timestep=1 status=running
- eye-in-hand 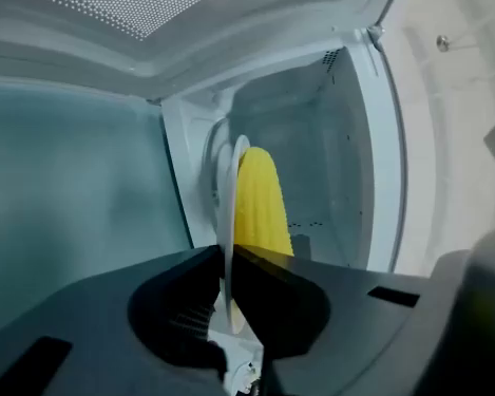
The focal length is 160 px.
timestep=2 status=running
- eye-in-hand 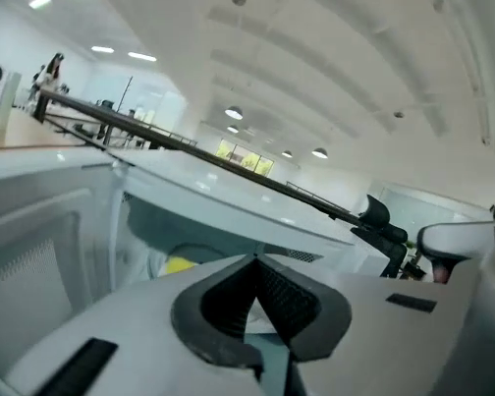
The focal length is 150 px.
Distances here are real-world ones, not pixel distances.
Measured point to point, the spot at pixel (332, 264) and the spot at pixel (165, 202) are 0.25 m apart.
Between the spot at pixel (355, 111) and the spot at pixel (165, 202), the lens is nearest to the spot at pixel (165, 202).
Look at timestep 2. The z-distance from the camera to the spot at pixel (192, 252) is 0.34 m.
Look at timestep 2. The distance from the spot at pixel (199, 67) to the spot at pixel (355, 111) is 4.56 m.
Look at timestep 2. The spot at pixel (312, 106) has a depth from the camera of 3.77 m.
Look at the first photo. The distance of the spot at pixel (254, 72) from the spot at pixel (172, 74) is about 0.09 m.
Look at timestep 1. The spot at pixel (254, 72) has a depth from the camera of 0.14 m.
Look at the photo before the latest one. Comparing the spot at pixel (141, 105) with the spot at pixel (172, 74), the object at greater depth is the spot at pixel (141, 105).
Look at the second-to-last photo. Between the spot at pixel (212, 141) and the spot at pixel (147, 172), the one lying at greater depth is the spot at pixel (212, 141).
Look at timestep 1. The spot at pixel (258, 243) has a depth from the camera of 0.12 m.
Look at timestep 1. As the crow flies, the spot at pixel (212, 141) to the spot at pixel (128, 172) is 0.12 m.
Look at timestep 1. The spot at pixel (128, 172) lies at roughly 0.13 m from the camera.
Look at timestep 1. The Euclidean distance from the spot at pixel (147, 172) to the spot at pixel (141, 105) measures 0.08 m.
